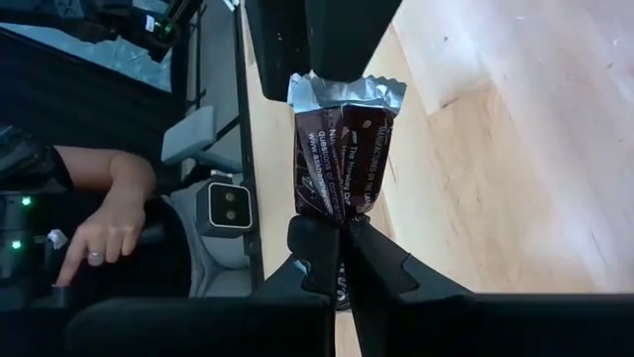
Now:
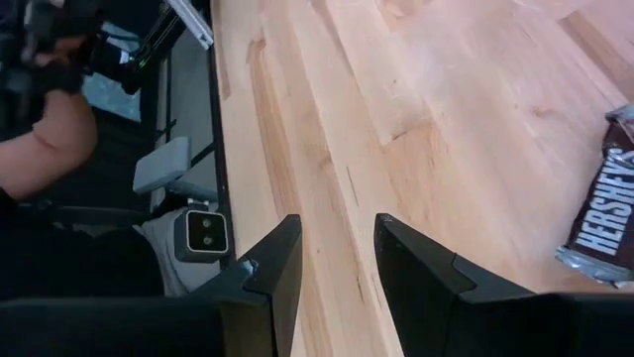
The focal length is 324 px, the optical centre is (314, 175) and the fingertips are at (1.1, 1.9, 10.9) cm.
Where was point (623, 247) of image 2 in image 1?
out of view
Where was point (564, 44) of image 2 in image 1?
out of view
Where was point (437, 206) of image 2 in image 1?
[492, 186]
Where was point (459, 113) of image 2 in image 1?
[528, 75]
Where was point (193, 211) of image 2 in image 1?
[216, 184]
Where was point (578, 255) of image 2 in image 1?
out of view
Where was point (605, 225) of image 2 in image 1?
out of view
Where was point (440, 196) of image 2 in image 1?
[497, 175]
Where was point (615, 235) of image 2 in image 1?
out of view
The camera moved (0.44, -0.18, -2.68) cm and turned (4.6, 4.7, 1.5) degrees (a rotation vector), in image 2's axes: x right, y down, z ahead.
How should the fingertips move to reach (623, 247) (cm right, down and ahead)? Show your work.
Match in image 1: out of view, so can't triangulate
Depth by eye ≈ 14.4 cm
Right of the camera ≈ 13.9 cm
Down from the camera ≈ 3.2 cm
Offset = (right, down, depth) - fingertips = (13.9, 3.2, 14.4) - (1.1, 1.9, 10.9) = (12.8, 1.3, 3.5) cm
Would the fingertips close on that exact spot? no
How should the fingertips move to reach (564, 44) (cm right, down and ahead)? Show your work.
Match in image 1: out of view, so can't triangulate
Depth by eye ≈ 18.6 cm
Right of the camera ≈ 14.6 cm
Down from the camera ≈ -7.7 cm
Offset = (right, down, depth) - fingertips = (14.6, -7.7, 18.6) - (1.1, 1.9, 10.9) = (13.5, -9.6, 7.7) cm
Would the fingertips close on that exact spot? no
